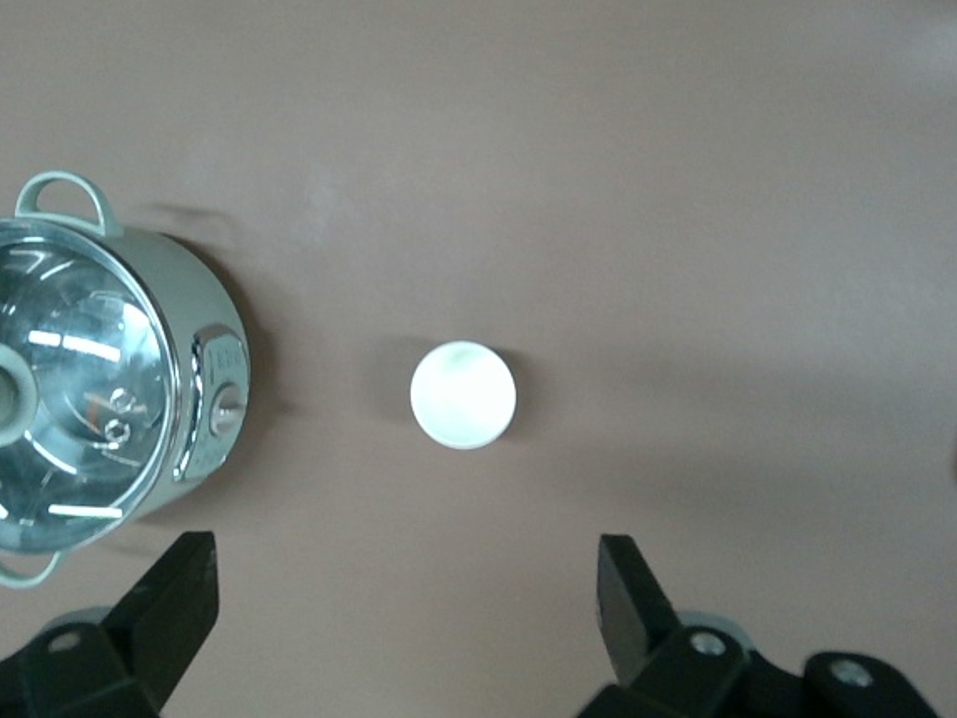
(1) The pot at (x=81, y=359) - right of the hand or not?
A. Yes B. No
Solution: B
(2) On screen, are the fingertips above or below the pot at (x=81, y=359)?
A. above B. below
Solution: B
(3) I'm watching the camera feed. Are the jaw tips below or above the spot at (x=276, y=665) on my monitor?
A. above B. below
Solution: A
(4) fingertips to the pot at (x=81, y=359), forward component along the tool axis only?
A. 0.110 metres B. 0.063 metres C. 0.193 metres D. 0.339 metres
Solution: D
